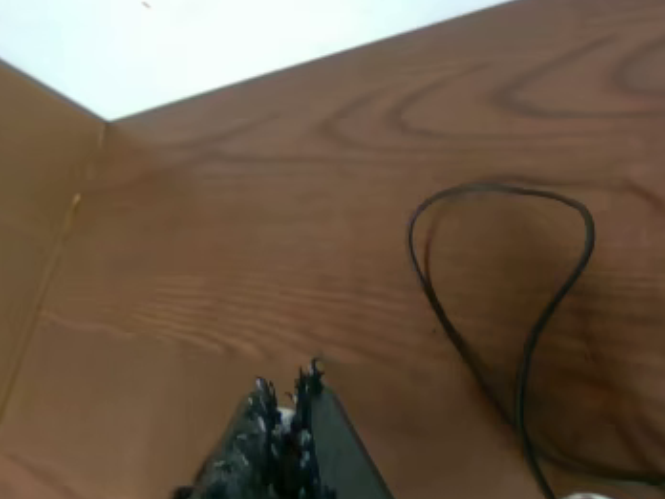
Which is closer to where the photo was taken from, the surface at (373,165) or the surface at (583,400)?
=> surface at (583,400)
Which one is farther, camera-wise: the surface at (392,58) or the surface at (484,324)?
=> surface at (392,58)
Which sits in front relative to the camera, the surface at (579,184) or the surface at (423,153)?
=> surface at (579,184)
